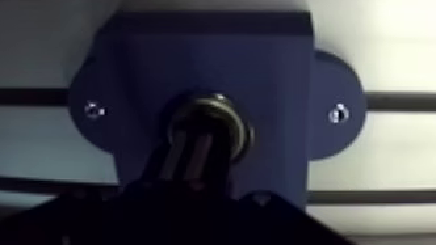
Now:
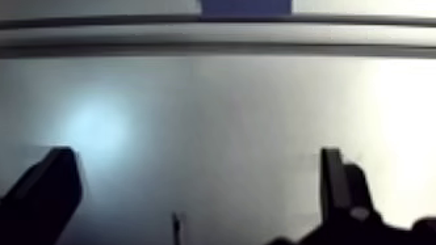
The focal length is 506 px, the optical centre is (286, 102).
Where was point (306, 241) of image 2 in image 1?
moved
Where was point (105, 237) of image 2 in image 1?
out of view
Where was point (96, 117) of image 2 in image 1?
out of view
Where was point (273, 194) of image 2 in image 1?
out of view
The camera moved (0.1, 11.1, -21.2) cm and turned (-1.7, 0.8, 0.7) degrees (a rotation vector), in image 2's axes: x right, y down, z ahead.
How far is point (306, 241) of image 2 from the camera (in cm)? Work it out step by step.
Match in image 1: it moved, so can't triangulate
Depth: about 11.1 cm
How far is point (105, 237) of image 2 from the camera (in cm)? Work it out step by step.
Match in image 1: out of view, so can't triangulate
Depth: about 55.9 cm
